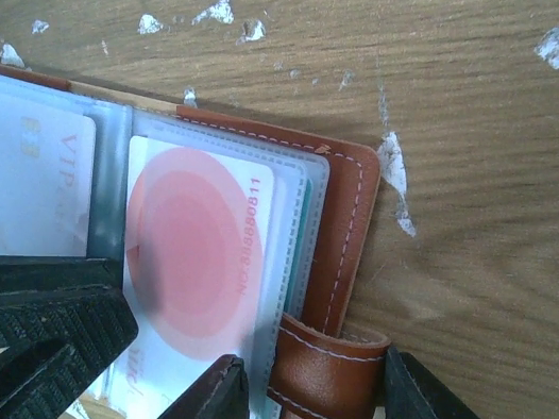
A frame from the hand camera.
Query: For the fingers to point straight at the pale VIP card @ 34,147, how much horizontal and vertical travel is needed? Say it as you would aloud.
Result: Left: nine centimetres; up: four centimetres
Query: i need the depth for the card holder @ 327,370
Say it as you would aloud.
Result: Nine centimetres
Query: Would the hand remain short of the pale VIP card @ 34,147 following a 2.4 centimetres forward move along its axis?
Result: Yes
